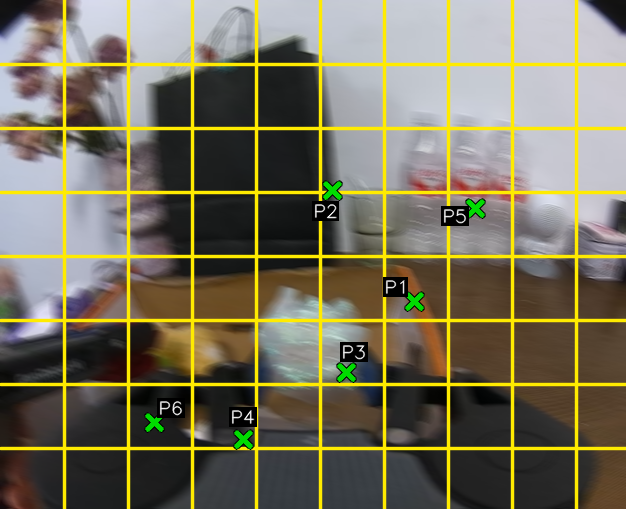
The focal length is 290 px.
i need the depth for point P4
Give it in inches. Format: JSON {"value_in": 2.2}
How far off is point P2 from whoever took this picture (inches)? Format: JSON {"value_in": 16.9}
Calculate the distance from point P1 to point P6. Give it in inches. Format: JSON {"value_in": 8.0}
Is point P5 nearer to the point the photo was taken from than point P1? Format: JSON {"value": false}
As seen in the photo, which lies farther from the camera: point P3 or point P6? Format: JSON {"value": "point P3"}
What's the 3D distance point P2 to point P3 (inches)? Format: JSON {"value_in": 14.0}
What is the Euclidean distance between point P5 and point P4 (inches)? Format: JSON {"value_in": 16.4}
